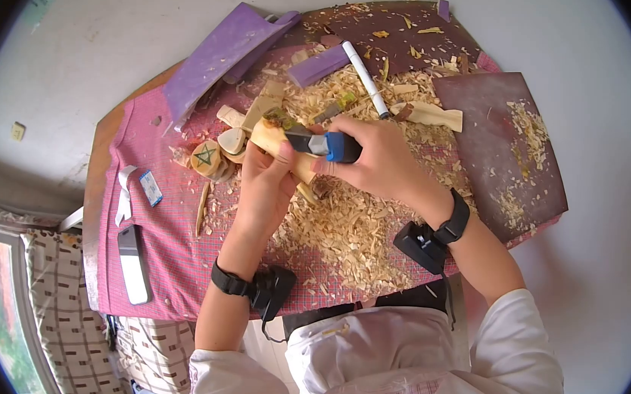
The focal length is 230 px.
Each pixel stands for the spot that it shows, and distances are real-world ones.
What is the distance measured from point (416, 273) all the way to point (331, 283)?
0.366 ft

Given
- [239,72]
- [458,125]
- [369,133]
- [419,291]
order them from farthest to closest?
[419,291]
[239,72]
[458,125]
[369,133]

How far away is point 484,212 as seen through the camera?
0.268 m

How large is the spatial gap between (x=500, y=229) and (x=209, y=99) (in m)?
0.529

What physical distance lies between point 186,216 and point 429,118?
403 mm

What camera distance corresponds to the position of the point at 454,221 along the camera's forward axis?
0.694ft

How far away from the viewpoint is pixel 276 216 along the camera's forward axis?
0.830 ft

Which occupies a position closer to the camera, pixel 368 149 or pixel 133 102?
pixel 368 149

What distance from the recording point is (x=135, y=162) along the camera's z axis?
0.392 meters

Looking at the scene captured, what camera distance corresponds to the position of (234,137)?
0.306m

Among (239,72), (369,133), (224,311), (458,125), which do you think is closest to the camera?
(369,133)

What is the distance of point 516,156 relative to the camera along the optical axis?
0.263 meters

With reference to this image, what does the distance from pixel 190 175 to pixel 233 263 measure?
20.0 cm

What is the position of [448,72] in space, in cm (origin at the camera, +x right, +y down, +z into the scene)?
(22.1, -21.2, 30.4)

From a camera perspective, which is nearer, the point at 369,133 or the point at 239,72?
the point at 369,133

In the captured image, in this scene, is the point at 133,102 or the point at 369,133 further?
the point at 133,102

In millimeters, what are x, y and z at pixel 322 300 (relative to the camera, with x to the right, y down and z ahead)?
(9, 134, 279)

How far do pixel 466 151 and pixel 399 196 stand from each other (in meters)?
0.163

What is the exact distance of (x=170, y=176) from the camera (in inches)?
14.26

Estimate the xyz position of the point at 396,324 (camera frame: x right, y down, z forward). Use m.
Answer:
(0.148, 0.234, 0.365)

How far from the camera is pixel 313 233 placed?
300 mm

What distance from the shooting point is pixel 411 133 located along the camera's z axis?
1.016 ft

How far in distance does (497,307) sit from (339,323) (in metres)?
0.303
